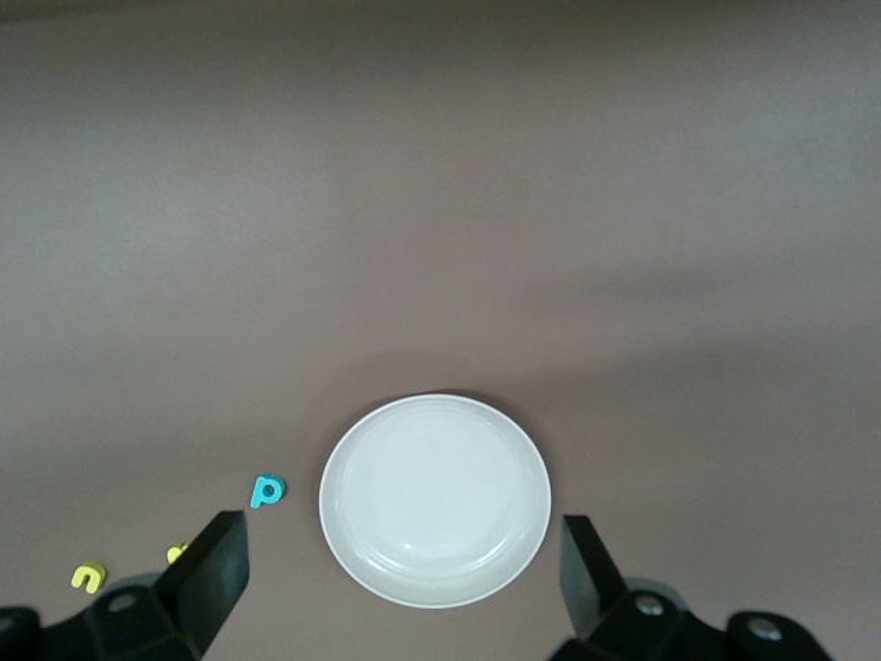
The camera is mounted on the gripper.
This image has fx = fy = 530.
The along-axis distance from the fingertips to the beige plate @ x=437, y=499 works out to 11.8 inches.
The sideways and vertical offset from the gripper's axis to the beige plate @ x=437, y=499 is 0.3 inches to the right and 4.9 inches down.
